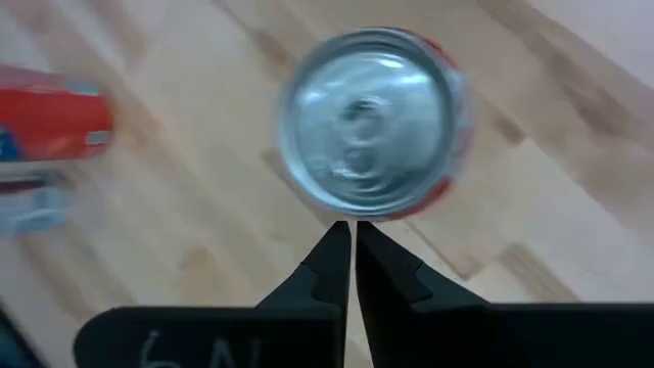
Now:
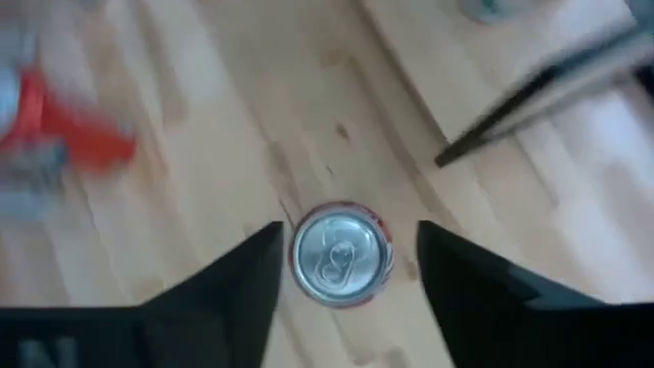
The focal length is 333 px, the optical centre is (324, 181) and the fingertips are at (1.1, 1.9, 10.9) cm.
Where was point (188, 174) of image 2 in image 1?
[177, 116]
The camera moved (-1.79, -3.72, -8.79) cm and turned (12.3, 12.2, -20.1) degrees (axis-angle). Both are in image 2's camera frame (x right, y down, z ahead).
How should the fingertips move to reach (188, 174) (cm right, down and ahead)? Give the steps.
Same point in image 1: (177, 116)
Lens distortion: small
With the camera's turn undone = (177, 116) rotated by (-12.3, -12.2, 20.1) degrees = (114, 121)
Disparity in x = 114 − 188 = -74 px
Pixels from centre = 114 − 324 = -210 px
Depth = (focal length × move right − pixels from centre × move ahead) ÷ disparity = (333 × (-1.79) − (-210) × (-8.79)) ÷ (-74) = (-596.07 − 1845.9) ÷ (-74) = -2441.97 ÷ (-74) = 33.0 cm
Right of the camera = (x − centre x) × depth ÷ focal length = (188 − 324) × 33.0 ÷ 333 = -13.5 cm
Down from the camera = (y − centre y) × depth ÷ focal length = (174 − 181) × 33.0 ÷ 333 = -0.7 cm
Offset = (right, down, depth) − fingertips = (-13.5, -0.7, 33.0) − (1.1, 1.9, 10.9) = (-14.6, -2.6, 22.1) cm
Is that point where the fingertips would close? no
